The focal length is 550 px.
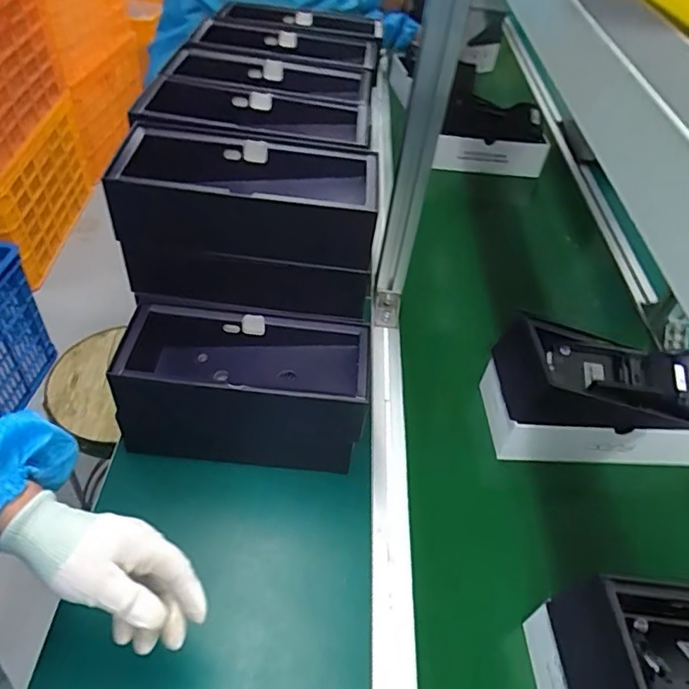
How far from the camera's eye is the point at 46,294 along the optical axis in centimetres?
211.7

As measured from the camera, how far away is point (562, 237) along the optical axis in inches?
43.11

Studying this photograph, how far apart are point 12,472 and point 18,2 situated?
172.3cm

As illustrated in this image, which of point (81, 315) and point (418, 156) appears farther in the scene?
point (81, 315)

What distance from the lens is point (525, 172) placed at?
1156 mm

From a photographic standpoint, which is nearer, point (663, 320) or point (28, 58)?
point (663, 320)

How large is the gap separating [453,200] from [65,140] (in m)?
1.403

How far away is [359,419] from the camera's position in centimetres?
55.3

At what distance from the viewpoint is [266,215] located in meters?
0.521

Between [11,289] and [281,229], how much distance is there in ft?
3.863

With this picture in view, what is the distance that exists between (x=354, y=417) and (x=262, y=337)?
0.480 feet

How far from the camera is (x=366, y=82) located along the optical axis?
761 millimetres

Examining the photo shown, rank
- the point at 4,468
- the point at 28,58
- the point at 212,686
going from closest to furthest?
1. the point at 4,468
2. the point at 212,686
3. the point at 28,58

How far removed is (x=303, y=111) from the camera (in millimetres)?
669

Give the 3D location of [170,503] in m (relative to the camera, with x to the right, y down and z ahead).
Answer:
(-0.183, 0.168, 0.582)

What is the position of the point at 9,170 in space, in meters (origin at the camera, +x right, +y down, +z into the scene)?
(-0.943, -0.489, 1.553)

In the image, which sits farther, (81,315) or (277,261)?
(81,315)

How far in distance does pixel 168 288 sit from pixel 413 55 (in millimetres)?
990

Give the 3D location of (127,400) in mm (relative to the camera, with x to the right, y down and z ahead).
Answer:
(-218, 56, 553)

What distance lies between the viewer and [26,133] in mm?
1658

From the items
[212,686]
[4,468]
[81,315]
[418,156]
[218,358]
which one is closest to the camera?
[4,468]

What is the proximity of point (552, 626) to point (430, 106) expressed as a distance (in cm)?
84.0

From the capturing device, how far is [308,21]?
0.910 meters
